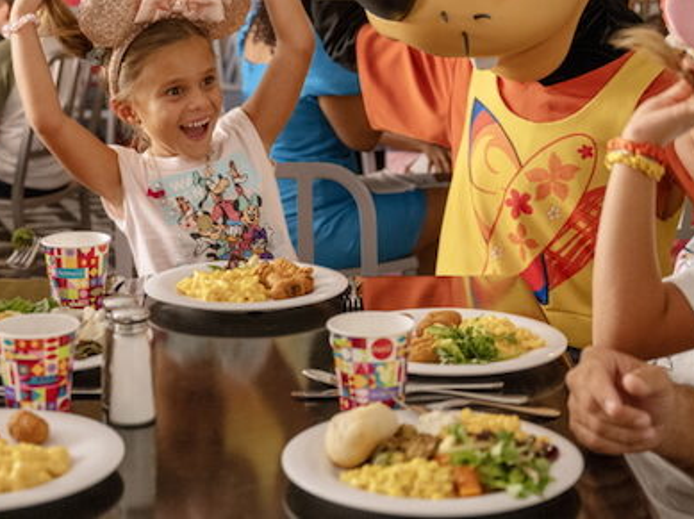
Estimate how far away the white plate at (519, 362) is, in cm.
168.1
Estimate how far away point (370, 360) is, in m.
1.531
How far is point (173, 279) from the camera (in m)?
2.066
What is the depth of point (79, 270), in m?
1.932
